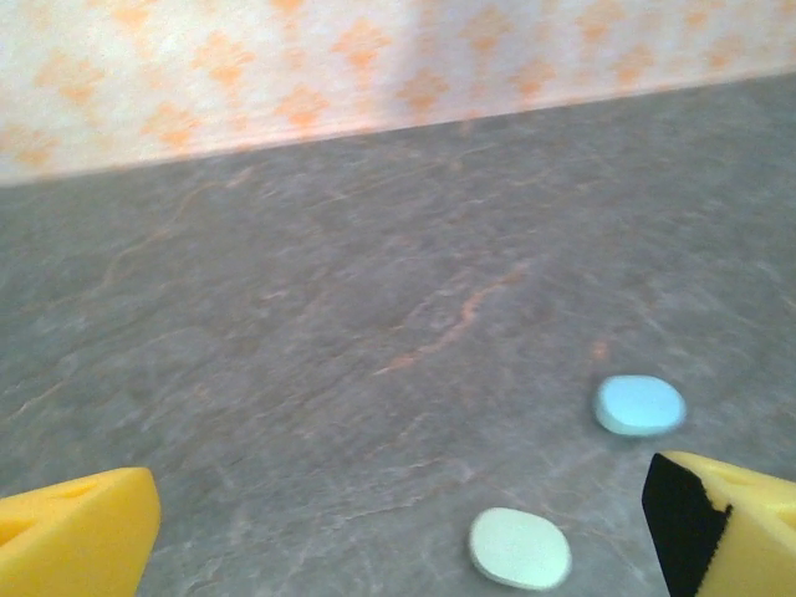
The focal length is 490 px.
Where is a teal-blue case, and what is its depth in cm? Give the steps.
Position in the image: (641, 403)
Edges: (593, 406), (685, 406)
Apparent span = 685 − 593 = 92 px
Physical span ≈ 6.4 cm
Depth = focal length × physical span / apparent span = 490 × 6.4 / 92 = 34.1 cm
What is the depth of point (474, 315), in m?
0.426
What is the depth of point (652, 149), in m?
0.578
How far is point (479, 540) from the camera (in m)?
0.295
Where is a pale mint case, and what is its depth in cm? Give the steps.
Position in the image: (521, 547)
Edges: (467, 536), (571, 562)
Apparent span = √((571 − 467)² + (562 − 536)²) = 107 px
Physical span ≈ 6.2 cm
Depth = focal length × physical span / apparent span = 490 × 6.2 / 107 = 28.4 cm
